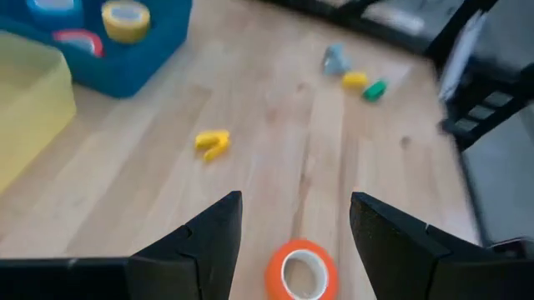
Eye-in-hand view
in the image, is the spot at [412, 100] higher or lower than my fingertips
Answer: In the image, the spot at [412, 100] appears higher than the fingertips.
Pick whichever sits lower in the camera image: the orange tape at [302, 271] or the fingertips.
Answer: In the camera image, the orange tape at [302, 271] appears lower than the fingertips.
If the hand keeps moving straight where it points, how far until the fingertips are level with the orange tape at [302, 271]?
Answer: 10.8 centimetres along the approach axis.
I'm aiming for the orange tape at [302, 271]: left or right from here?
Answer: It's right for the orange tape at [302, 271].
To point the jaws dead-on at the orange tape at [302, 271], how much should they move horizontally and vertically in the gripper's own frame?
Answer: Go 2.1 centimetres to the right and 14.0 centimetres down.
